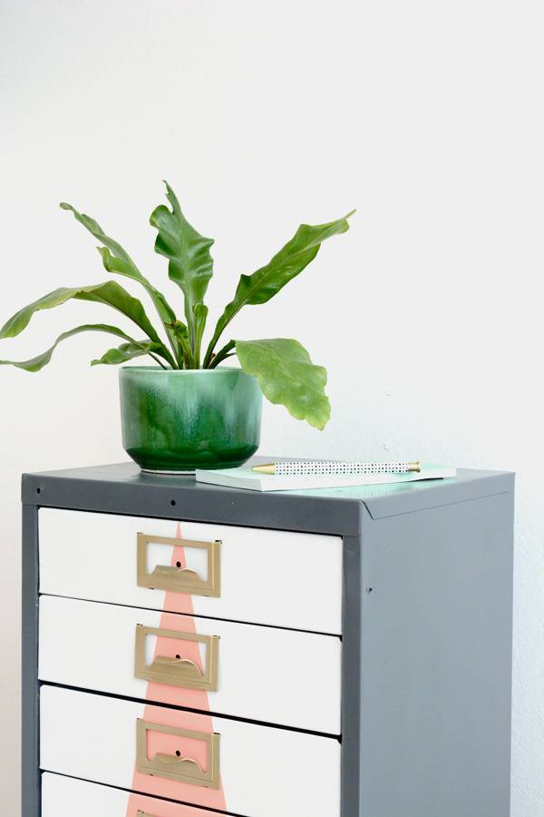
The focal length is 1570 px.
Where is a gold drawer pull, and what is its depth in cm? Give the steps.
Location: (179, 573)
Edges: (138, 560), (220, 575)
Span in the image = sqrt((220 - 138)^2 + (575 - 560)^2) = 83 px
Actual span ≈ 6.9 cm
Distance = focal length * actual span / span in the image = 1570 * 6.9 / 83 = 130.5 cm
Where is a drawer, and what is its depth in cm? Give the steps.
Location: (194, 568)
Edges: (42, 546), (341, 587)
Span in the image = sqrt((341 - 42)^2 + (587 - 546)^2) = 302 px
Actual span ≈ 24.9 cm
Distance = focal length * actual span / span in the image = 1570 * 24.9 / 302 = 129.4 cm
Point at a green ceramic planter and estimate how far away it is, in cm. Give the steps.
Location: (189, 417)
Edges: (121, 415), (259, 420)
Span in the image = sqrt((259 - 121)^2 + (420 - 415)^2) = 138 px
Actual span ≈ 12.2 cm
Distance = focal length * actual span / span in the image = 1570 * 12.2 / 138 = 138.8 cm
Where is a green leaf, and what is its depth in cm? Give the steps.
Location: (182, 254)
Edges: (166, 183), (193, 350)
Span in the image = sqrt((193 - 166)^2 + (350 - 183)^2) = 169 px
Actual span ≈ 15.4 cm
Distance = focal length * actual span / span in the image = 1570 * 15.4 / 169 = 143.1 cm
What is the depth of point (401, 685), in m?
1.25
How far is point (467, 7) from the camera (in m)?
1.54
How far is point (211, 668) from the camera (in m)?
1.28
